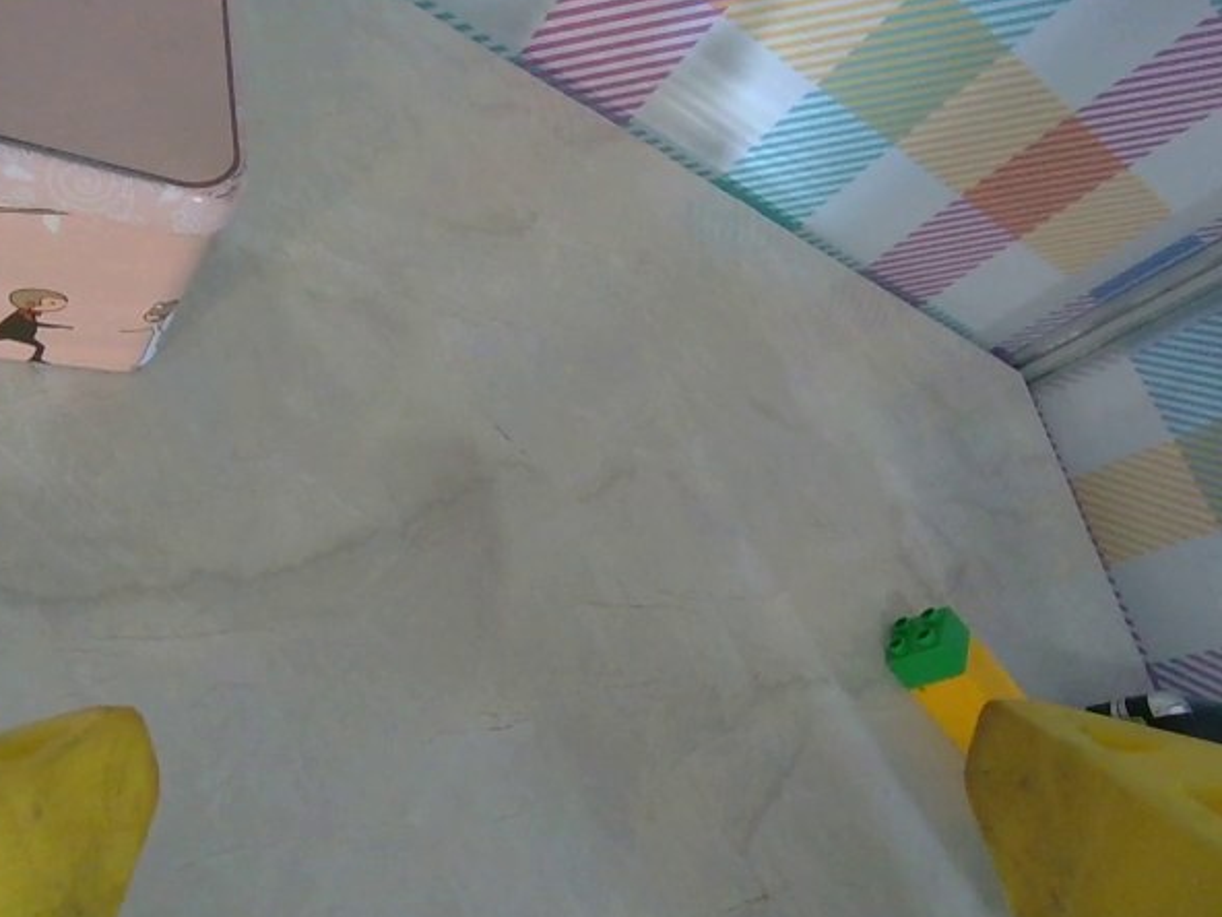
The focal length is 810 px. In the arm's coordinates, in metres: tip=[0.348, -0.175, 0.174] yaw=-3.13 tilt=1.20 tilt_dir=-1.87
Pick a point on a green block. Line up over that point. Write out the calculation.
Green block: pixel (927, 647)
Spot straight below the gripper: (162, 897)
Error right in the image ≈ 0.324 m
Error up in the image ≈ 0.126 m
Image right, in the arm's axes = (cos(yaw), sin(yaw)) = (cos(-3.13), sin(-3.13)) = (-1.000, -0.012)
Image up, in the arm's axes = (-sin(yaw), cos(yaw)) = (0.012, -1.000)
Move = error right * image right + error up * image up = 0.324 * (-1.000, -0.012) + 0.126 * (0.012, -1.000) = (-0.322, -0.130) m
New position = tip + move = (0.348, -0.175) + (-0.322, -0.130) = (0.026, -0.305) m
Length of the move = sqrt((-0.322)^2 + (-0.130)^2) = 0.347 m
Lined up before the move (within 0.02 m)? 0.347 >= 0.02, so no
